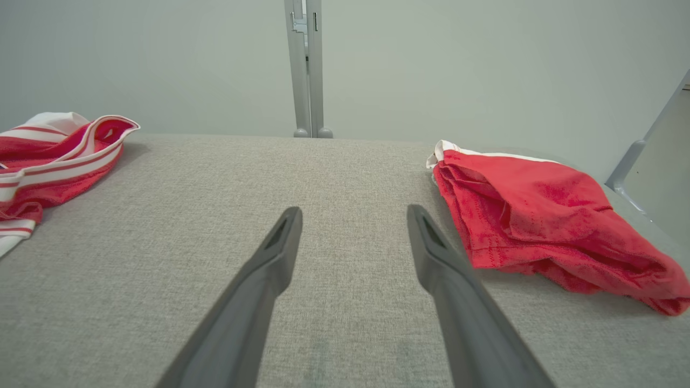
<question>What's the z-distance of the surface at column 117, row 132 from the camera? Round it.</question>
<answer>Maybe 30 cm.</answer>
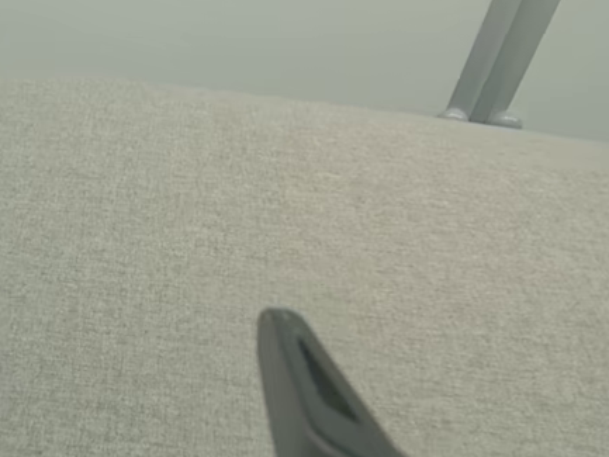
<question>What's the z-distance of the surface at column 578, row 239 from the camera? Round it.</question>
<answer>Maybe 34 cm.</answer>
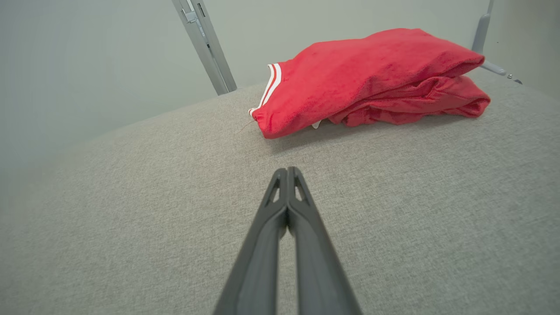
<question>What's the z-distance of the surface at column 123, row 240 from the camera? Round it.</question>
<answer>Maybe 20 cm.</answer>
